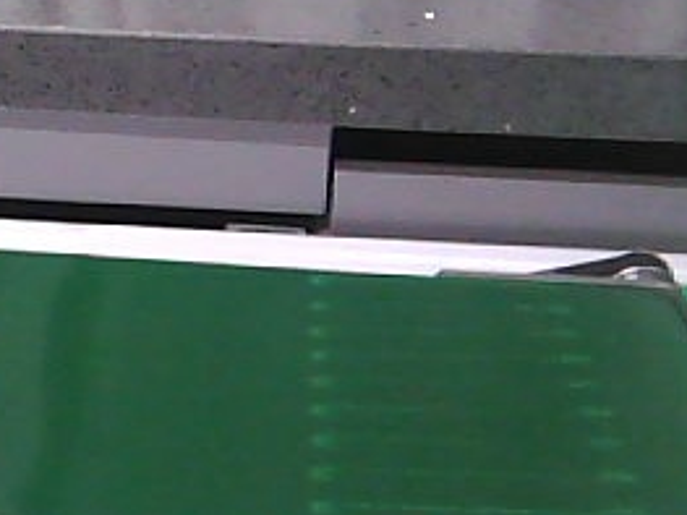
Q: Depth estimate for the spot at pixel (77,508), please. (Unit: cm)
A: about 30.3 centimeters
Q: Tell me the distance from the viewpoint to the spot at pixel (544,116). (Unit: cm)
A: about 58.8 centimeters
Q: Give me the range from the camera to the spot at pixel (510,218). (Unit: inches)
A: about 24.5 inches
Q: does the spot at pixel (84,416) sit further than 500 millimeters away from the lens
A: nope
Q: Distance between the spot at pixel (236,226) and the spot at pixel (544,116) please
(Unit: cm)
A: about 15.2 centimeters
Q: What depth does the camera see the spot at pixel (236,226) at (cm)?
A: about 62.4 centimeters
